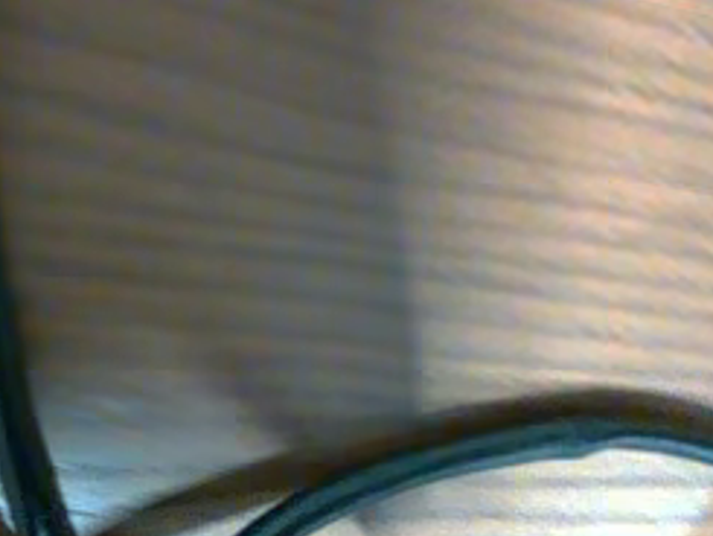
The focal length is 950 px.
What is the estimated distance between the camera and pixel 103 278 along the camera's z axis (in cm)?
8.6

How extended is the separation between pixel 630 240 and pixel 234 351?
5.1 cm

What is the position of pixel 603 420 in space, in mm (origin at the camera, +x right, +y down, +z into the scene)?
(31, 20, 123)

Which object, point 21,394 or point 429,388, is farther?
point 429,388

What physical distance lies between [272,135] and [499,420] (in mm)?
47

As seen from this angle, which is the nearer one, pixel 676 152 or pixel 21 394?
pixel 21 394

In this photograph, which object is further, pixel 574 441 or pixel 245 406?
pixel 574 441

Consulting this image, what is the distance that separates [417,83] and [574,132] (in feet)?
0.07

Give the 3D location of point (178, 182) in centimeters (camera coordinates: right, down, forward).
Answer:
(-1.7, -0.8, 8.8)

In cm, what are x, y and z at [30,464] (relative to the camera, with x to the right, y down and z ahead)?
(-3.1, 1.9, 8.6)

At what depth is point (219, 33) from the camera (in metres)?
0.09

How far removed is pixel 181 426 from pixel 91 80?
3.5cm

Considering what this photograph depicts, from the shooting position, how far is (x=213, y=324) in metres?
0.09

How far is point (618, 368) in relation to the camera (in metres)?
0.12

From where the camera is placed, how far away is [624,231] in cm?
11.7

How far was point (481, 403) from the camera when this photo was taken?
0.371ft

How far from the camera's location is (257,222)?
0.09m

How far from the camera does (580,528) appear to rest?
0.420ft

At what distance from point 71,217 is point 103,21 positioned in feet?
0.06

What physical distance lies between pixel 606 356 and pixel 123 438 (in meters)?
0.06

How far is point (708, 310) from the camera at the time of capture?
128mm
